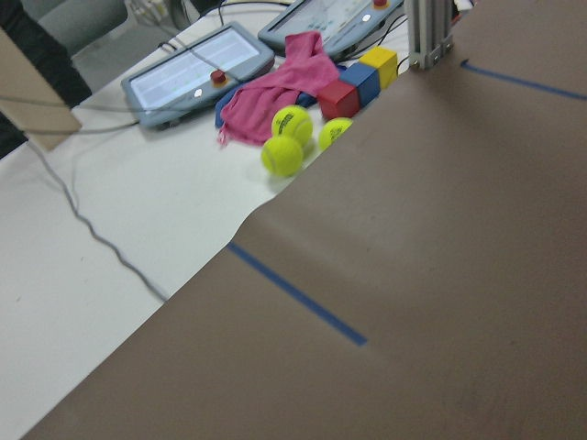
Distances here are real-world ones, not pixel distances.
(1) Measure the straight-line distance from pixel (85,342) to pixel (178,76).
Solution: 57.8 centimeters
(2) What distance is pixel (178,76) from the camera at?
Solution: 91.1 centimeters
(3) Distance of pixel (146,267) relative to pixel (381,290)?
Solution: 38.5 centimeters
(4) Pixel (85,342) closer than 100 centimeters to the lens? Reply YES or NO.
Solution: YES
